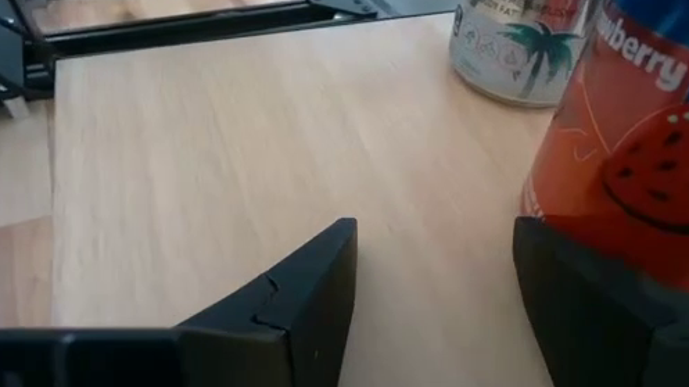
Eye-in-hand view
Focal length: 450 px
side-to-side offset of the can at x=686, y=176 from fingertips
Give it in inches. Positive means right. 1.4
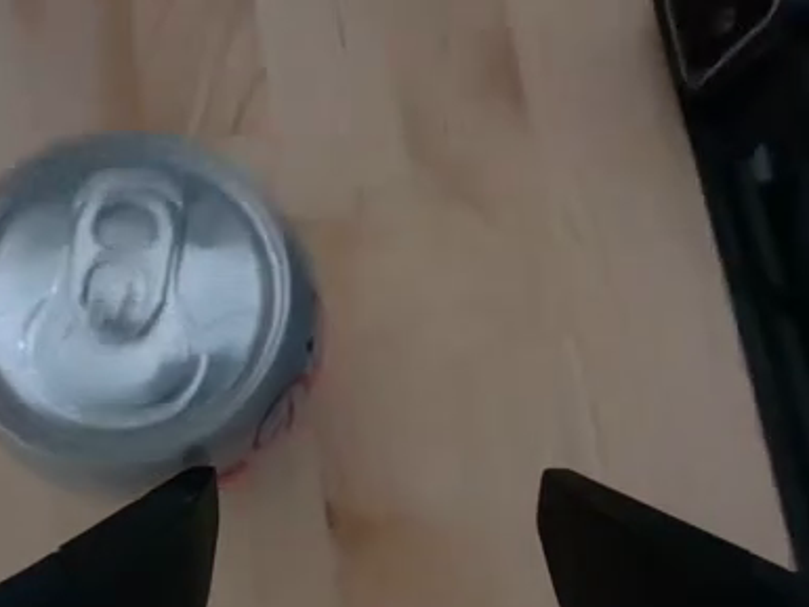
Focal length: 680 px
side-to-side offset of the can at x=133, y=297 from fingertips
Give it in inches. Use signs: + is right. -1.6
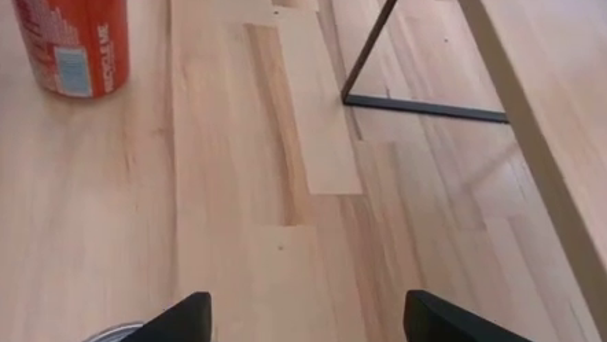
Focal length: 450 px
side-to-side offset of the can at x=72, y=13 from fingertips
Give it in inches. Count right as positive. -4.8
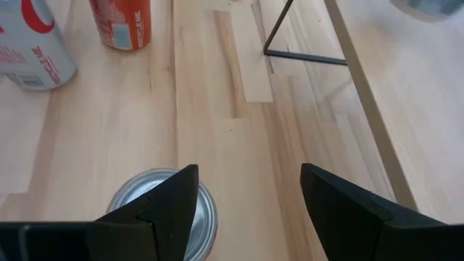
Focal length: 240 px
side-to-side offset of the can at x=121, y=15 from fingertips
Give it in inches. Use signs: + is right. -5.1
